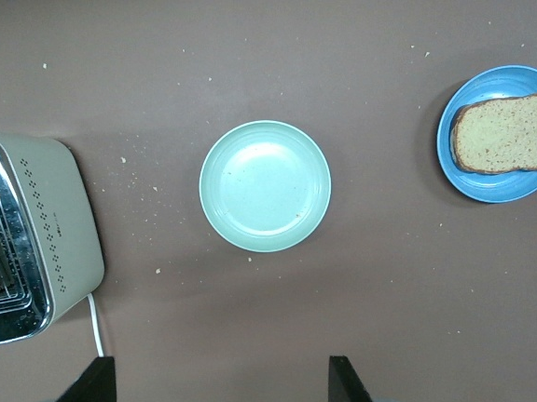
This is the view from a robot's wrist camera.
Query: How far is the toaster from my fingertips?
Result: About 338 mm.
Query: Operator check: the plate at <265, 177> left or right of TCP?
Result: Right.
Query: Please estimate how far the plate at <265, 177> lies ahead of the gripper tips along its pointing axis.
Result: About 406 mm.
